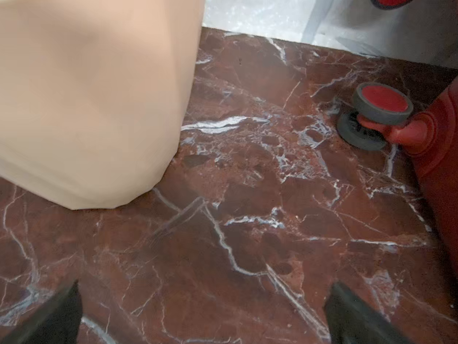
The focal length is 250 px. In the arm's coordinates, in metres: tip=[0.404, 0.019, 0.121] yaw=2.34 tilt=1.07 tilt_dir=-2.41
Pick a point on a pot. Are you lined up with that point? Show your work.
Pot: pixel (44, 90)
Where the gripper would land if lowered straight down: (195, 316)
Offset right in the picture ≈ -0.061 m
Offset up in the picture ≈ 0.058 m
Picture right, in the arm's axes = (cos(yaw), sin(yaw)) = (cos(2.34), sin(2.34)) = (-0.696, 0.718)
Picture up, in the arm's axes = (-sin(yaw), cos(yaw)) = (-0.718, -0.696)
Move = offset right * picture right + offset up * picture up = -0.061 * (-0.696, 0.718) + 0.058 * (-0.718, -0.696) = (0.001, -0.084) m
Target = tip + move = (0.404, 0.019) + (0.001, -0.084) = (0.405, -0.065) m
Distance to move = sqrt(0.001^2 + (-0.084)^2) = 0.084 m
Lined up (within 0.02 m)? 0.084 >= 0.02, so no
